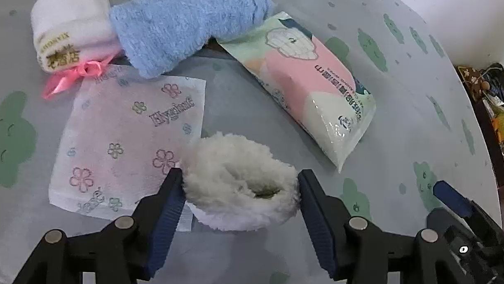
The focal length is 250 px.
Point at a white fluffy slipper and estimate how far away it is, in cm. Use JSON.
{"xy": [241, 188], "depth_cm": 11.2}
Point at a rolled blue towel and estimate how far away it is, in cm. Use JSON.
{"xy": [184, 23], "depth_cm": 14.8}
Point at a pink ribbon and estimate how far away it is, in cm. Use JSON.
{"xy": [94, 69], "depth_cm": 14.6}
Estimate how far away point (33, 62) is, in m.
0.140
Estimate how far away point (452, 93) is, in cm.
35.4
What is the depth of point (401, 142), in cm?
22.5
